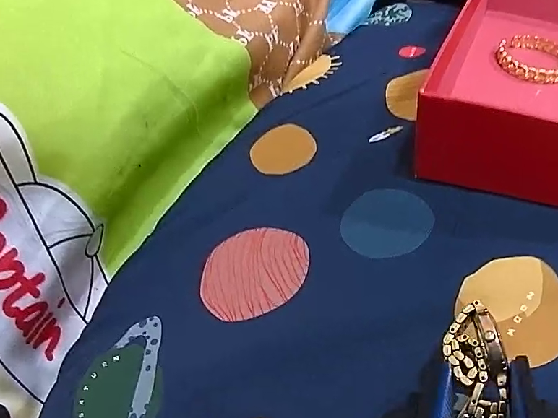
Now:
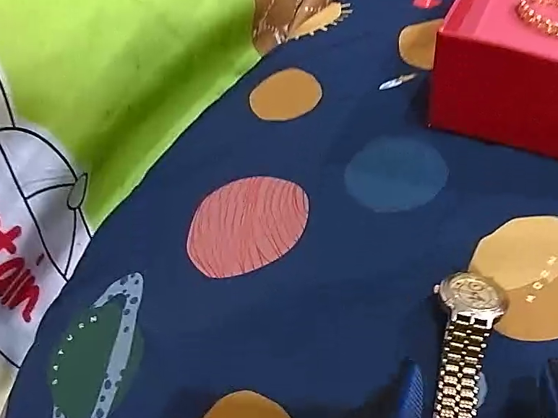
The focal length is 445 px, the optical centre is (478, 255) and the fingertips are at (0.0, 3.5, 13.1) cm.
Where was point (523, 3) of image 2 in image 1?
[502, 49]
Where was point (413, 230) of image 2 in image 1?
[404, 274]
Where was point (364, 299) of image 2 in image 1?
[362, 338]
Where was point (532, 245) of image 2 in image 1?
[511, 282]
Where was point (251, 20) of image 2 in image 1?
[248, 76]
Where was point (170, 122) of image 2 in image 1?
[176, 176]
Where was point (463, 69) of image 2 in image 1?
[444, 126]
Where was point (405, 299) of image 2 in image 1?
[398, 337]
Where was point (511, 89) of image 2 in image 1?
[487, 143]
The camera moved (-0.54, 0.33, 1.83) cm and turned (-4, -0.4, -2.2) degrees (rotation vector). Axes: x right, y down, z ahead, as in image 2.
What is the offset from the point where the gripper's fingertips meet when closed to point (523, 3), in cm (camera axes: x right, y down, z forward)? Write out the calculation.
Match in image 1: (502, 49)
Lens distortion: too large to triangulate
Depth ≈ 26.2 cm
Right of the camera ≈ 3.0 cm
Down from the camera ≈ -16.9 cm
From the fingertips = (right, down, depth) - fingertips = (3.0, -16.9, 26.2) - (0.0, 3.5, 13.1) = (3.0, -20.4, 13.1) cm
Between the fingers? no
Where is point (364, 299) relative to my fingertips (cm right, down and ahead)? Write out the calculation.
Match in image 1: (362, 338)
Lens distortion: small
Without the rotation = (362, 338) rotated by (4, 0.4, 2.2) degrees = (364, 302)
Disparity in y = 302 - 299 = 3 px, too small to triangulate
Depth ≈ 14.2 cm
Right of the camera = (x - centre x) * depth / focal length = (364 - 478) * 14.2 / 445 = -3.6 cm
Down from the camera = (y - centre y) * depth / focal length = (299 - 255) * 14.2 / 445 = 1.4 cm
From the fingertips = (right, down, depth) - fingertips = (-3.6, 1.4, 14.2) - (0.0, 3.5, 13.1) = (-3.6, -2.1, 1.1) cm
Between the fingers? no
